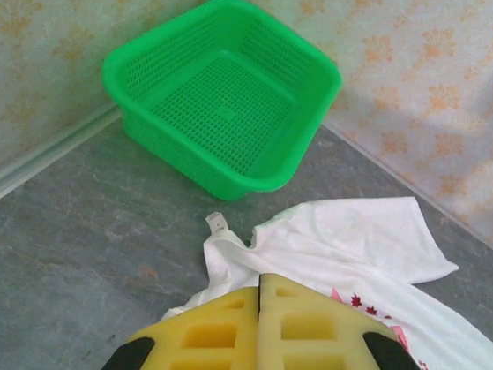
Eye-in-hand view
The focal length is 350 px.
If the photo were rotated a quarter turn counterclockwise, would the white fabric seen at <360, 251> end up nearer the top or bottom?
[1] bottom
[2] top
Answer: [2]
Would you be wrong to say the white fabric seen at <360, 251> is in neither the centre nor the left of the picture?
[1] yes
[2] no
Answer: [2]
